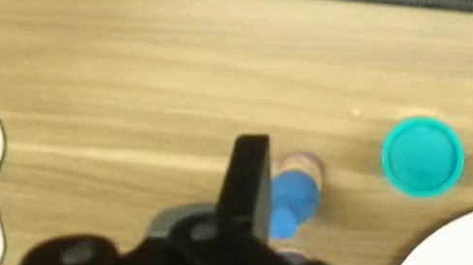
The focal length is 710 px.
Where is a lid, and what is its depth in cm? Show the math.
Location: (422, 149)
Endpoints: (381, 156), (463, 156)
Size in pixels = 463 - 381 = 82 px
Real size ~ 5.0 cm
Distance = focal length * real size / size in pixels = 710 * 5.0 / 82 = 43.3 cm
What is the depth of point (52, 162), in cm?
51.0
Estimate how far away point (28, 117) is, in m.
0.51
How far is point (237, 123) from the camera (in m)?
0.50
